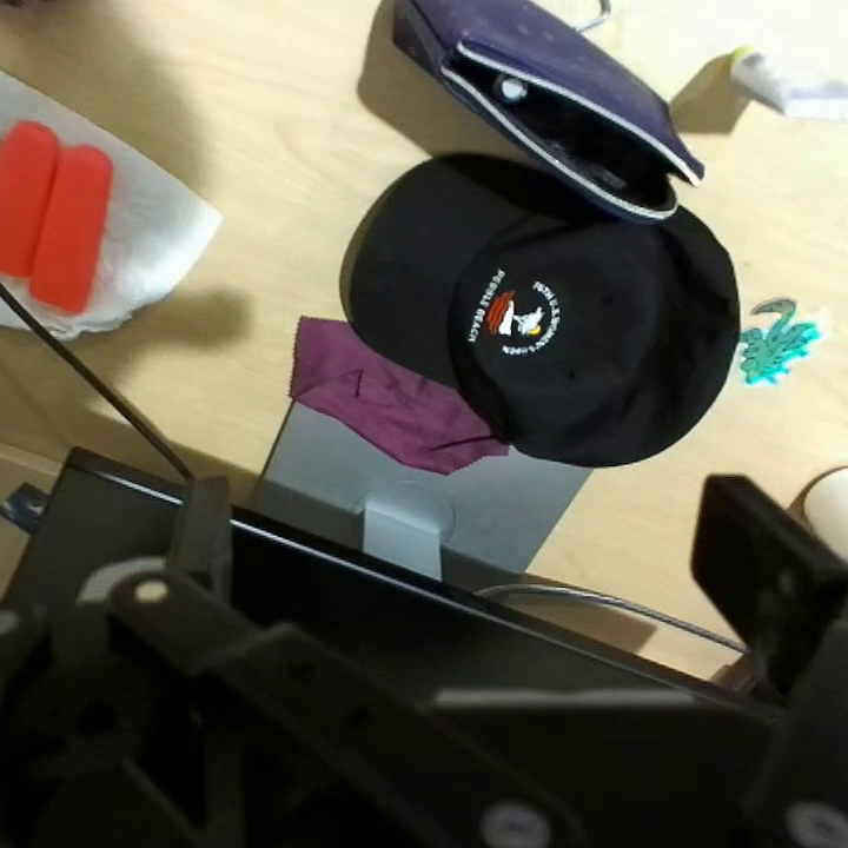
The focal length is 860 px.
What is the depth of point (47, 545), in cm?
50.7
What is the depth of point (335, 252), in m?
0.609
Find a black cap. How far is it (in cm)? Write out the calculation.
Location: (555, 307)
Endpoints: (347, 261), (729, 365)
Size in the image = sqrt((729 - 347)^2 + (365 - 261)^2) = 396 px
True size: about 25.9 cm
Distance = focal length * true size / size in the image = 860 * 25.9 / 396 = 56.2 cm
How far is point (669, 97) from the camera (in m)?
0.540
